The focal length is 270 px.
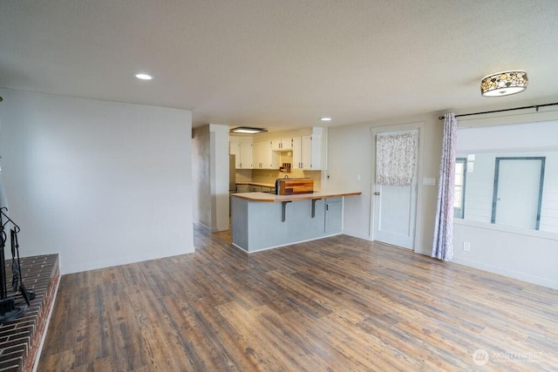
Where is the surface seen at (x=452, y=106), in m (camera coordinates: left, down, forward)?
(-2.50, -1.15, 3.88)

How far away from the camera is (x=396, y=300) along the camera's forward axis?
2951 millimetres

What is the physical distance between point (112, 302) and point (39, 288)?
2.16ft

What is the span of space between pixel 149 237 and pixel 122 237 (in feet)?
1.19

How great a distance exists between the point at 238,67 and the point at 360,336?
259 cm

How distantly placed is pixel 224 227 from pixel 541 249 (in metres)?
5.27

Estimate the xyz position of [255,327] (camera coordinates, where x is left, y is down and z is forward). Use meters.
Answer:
(0.21, 1.29, 2.46)

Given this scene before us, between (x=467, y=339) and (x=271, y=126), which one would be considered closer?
(x=467, y=339)

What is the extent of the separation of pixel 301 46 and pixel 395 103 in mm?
2265

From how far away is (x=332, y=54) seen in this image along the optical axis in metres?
2.11

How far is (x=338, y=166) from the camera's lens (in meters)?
5.97

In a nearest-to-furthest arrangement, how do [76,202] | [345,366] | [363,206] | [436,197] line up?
[345,366] → [76,202] → [436,197] → [363,206]

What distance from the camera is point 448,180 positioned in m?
4.05

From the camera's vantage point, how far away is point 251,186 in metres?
8.08

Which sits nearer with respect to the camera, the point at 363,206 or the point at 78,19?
the point at 78,19

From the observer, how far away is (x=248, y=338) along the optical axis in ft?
7.52

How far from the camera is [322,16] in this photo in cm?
157

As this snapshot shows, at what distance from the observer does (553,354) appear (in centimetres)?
214

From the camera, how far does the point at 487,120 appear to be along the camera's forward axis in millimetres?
3744

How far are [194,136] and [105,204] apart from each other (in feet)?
10.3

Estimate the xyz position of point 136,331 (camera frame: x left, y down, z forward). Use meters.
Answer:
(1.26, 1.29, 2.38)

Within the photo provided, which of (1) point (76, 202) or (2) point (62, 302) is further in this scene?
(1) point (76, 202)

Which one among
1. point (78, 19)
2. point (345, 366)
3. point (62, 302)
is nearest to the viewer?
point (78, 19)
